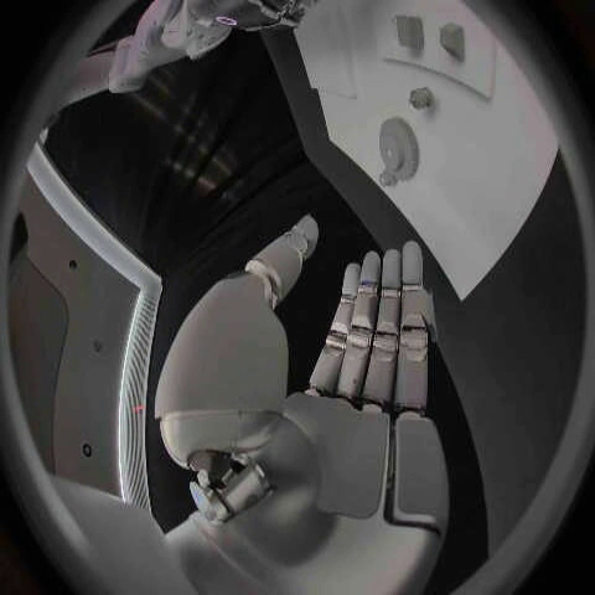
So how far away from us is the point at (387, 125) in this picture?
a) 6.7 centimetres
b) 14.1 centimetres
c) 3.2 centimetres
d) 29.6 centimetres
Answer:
b
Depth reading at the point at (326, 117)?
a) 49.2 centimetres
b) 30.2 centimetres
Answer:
b
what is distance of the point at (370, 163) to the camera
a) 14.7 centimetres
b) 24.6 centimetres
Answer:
b
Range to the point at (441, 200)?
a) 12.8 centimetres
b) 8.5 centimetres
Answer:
a
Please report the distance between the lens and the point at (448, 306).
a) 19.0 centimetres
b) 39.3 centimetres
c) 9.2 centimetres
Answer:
a
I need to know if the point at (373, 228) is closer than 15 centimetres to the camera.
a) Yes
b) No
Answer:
b
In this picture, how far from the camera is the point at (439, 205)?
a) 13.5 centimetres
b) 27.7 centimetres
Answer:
a
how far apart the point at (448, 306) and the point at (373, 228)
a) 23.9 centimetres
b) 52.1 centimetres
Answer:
a
